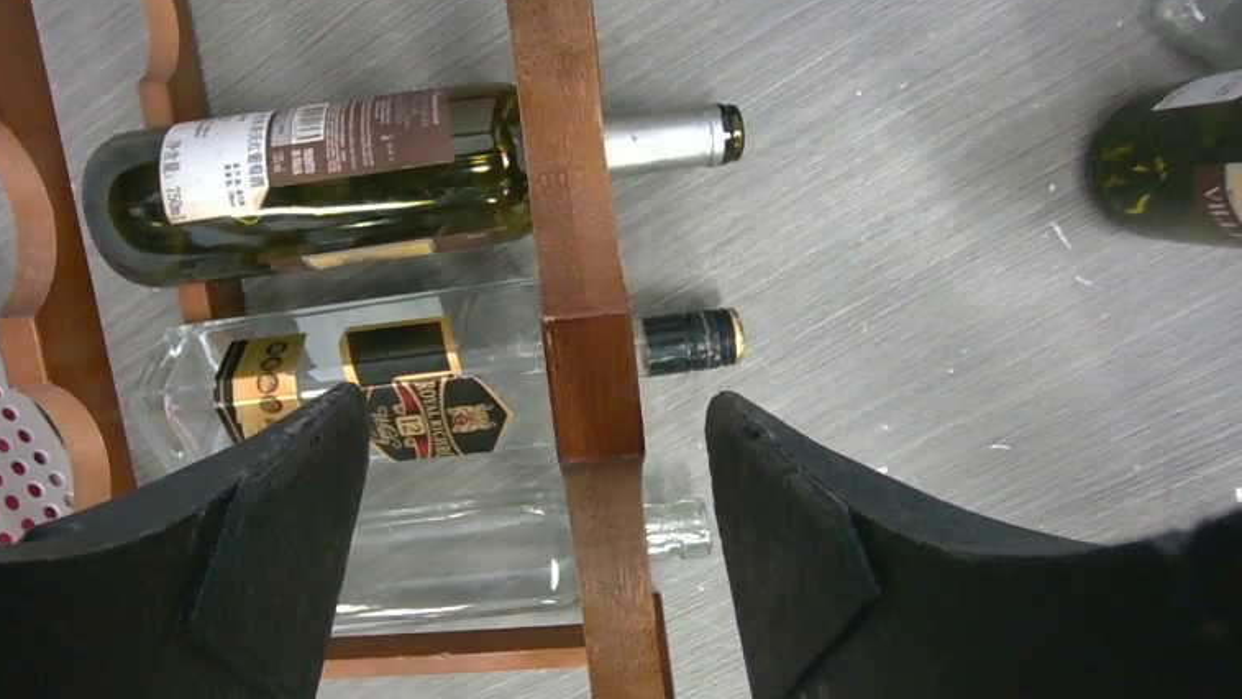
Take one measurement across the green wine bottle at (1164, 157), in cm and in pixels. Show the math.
True size ≈ 6.6 cm
Edge pixels: (1164, 89), (1164, 238)
Apparent size = 238 − 89 = 149 px
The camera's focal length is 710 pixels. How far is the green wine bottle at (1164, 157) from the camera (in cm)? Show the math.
Depth = focal length × true size ÷ apparent size = 710 × 6.6 ÷ 149 = 31.4 cm
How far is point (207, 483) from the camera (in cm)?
8.9
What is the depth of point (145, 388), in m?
0.32
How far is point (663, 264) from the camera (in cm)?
37.4
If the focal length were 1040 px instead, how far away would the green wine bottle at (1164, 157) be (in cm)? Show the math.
Depth = focal length × true size ÷ apparent size = 1040 × 6.6 ÷ 149 = 46.1 cm
